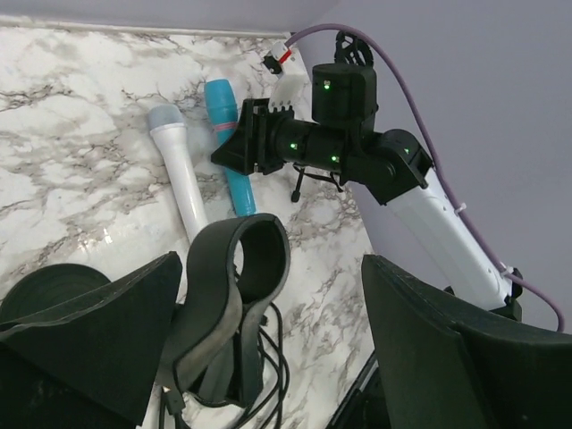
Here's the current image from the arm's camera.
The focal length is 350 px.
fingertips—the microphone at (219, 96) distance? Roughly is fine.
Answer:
Looks like 17 in.
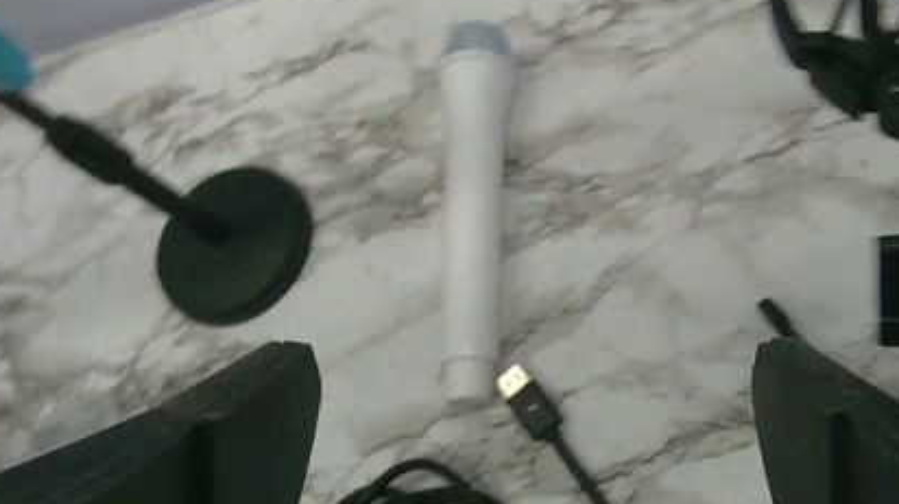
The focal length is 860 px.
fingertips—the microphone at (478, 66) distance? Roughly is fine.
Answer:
Looks like 15 in.
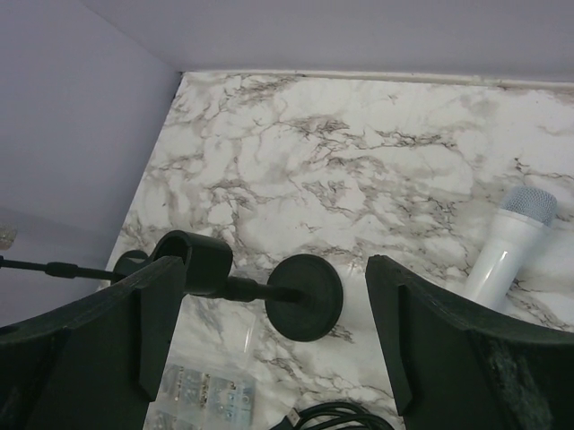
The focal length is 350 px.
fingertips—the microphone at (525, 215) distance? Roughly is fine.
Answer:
Looks like 10 in.
